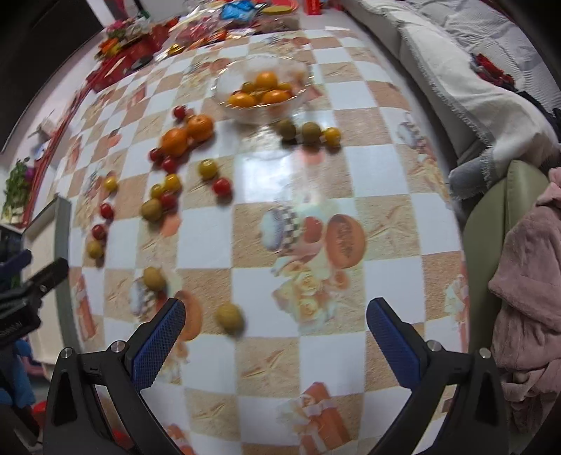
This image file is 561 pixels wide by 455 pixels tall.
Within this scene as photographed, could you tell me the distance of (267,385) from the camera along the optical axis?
0.173m

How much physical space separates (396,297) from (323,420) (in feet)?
0.471

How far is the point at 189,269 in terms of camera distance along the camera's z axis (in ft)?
0.688

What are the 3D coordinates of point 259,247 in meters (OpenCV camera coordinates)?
(-0.016, 0.008, 0.207)

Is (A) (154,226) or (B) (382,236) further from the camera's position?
(A) (154,226)

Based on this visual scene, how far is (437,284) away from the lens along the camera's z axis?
6.63 inches

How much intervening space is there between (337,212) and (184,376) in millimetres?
236

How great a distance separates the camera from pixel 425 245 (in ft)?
0.594

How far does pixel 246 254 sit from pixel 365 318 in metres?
0.129

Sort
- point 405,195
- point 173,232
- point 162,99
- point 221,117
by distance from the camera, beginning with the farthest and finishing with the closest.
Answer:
1. point 162,99
2. point 221,117
3. point 173,232
4. point 405,195

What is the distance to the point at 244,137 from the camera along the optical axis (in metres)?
0.245

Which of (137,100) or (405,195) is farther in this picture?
(137,100)

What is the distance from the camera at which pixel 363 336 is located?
0.174 meters

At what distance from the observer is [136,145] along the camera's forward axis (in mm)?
270

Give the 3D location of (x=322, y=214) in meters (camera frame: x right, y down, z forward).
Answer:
(0.046, -0.025, 0.209)

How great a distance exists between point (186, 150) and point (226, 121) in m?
0.067

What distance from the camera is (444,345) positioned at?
15.0 centimetres

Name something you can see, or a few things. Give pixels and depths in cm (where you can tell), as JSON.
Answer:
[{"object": "clear glass bowl", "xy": [261, 89]}, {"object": "checkered tablecloth", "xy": [368, 168], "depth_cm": 21.3}]
